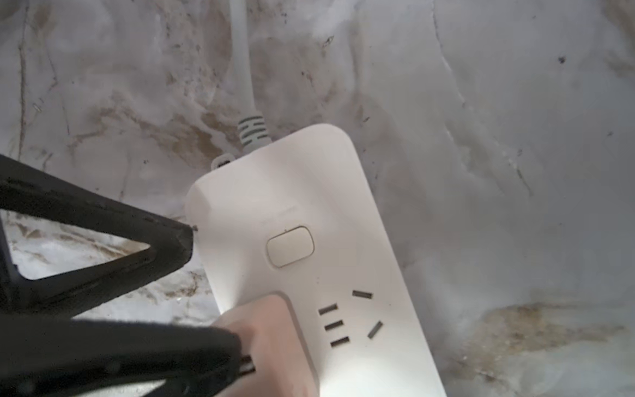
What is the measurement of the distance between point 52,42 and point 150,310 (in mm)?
136

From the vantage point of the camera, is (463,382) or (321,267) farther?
(463,382)

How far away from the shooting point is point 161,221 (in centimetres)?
12.6

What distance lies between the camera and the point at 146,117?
0.177 m

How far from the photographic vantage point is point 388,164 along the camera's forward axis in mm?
172

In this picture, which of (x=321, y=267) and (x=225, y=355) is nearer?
(x=225, y=355)

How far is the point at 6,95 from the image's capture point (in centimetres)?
18.1

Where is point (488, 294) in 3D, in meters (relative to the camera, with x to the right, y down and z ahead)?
(0.074, 0.040, 0.167)

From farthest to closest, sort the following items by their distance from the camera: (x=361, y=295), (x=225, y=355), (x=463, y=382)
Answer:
1. (x=463, y=382)
2. (x=361, y=295)
3. (x=225, y=355)

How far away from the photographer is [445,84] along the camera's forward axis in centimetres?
17.4

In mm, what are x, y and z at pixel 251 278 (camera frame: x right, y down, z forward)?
(-27, 30, 141)

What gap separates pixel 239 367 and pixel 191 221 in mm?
69

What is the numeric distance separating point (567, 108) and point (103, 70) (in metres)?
0.212

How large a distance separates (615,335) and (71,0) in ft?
0.949

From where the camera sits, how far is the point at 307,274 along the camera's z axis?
0.141m

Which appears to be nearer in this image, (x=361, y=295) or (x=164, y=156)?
(x=361, y=295)

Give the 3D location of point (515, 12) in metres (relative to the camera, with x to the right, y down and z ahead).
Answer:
(0.082, -0.072, 0.175)

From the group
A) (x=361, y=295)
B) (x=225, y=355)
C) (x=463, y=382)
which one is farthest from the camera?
(x=463, y=382)

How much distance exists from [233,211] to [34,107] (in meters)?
0.128

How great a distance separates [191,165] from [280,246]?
0.066m

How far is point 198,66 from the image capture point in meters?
0.178

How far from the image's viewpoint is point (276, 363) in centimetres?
9.6

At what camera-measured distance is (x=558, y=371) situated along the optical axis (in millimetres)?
164
